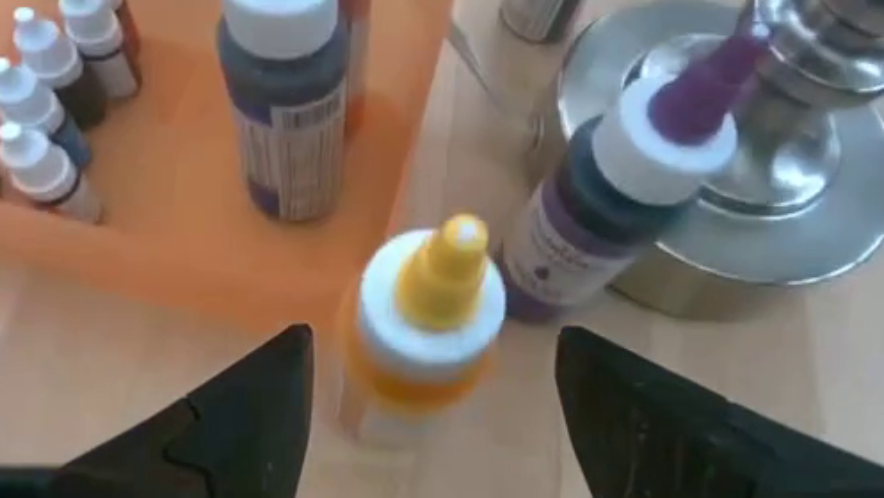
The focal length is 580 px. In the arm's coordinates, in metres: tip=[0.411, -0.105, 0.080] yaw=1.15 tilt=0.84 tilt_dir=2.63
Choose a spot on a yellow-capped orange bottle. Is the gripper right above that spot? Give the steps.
Yellow-capped orange bottle: pixel (424, 306)
Spot straight below the gripper: (433, 369)
Error right in the picture: about -0.005 m
Error up in the picture: about 0.006 m
Picture right, in the arm's axes = (cos(yaw), sin(yaw)) = (cos(1.15), sin(1.15)) = (0.408, 0.913)
Picture up, in the arm's axes = (-sin(yaw), cos(yaw)) = (-0.913, 0.408)
Move = error right * picture right + error up * picture up = -0.005 * (0.408, 0.913) + 0.006 * (-0.913, 0.408) = (-0.008, -0.002) m
Target = tip + move = (0.411, -0.105) + (-0.008, -0.002) = (0.403, -0.107) m
Length of the move = sqrt((-0.008)^2 + (-0.002)^2) = 0.008 m
Lined up (within 0.02 m)? 0.008 < 0.02, so yes
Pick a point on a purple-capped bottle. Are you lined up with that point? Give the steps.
Purple-capped bottle: pixel (650, 148)
Spot straight below the gripper: (433, 369)
Error right in the picture: about 0.046 m
Error up in the picture: about 0.047 m
Picture right, in the arm's axes = (cos(yaw), sin(yaw)) = (cos(1.15), sin(1.15)) = (0.408, 0.913)
Picture up, in the arm's axes = (-sin(yaw), cos(yaw)) = (-0.913, 0.408)
Move = error right * picture right + error up * picture up = 0.046 * (0.408, 0.913) + 0.047 * (-0.913, 0.408) = (-0.024, 0.061) m
Target = tip + move = (0.411, -0.105) + (-0.024, 0.061) = (0.387, -0.044) m
Length of the move = sqrt((-0.024)^2 + 0.061^2) = 0.066 m
Lined up (within 0.02 m)? 0.066 >= 0.02, so no
